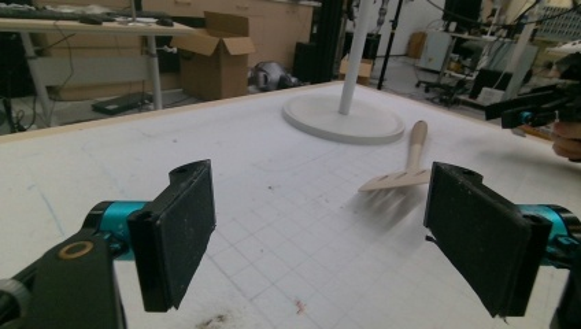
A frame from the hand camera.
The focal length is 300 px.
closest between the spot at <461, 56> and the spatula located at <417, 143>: spatula located at <417, 143>
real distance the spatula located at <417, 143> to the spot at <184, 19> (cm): 255.0
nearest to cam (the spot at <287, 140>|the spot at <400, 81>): spot at <287, 140>
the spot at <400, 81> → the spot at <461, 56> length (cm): 104.3
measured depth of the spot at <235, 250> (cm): 22.9
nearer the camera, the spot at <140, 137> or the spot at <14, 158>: spot at <14, 158>
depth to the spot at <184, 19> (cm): 243.7
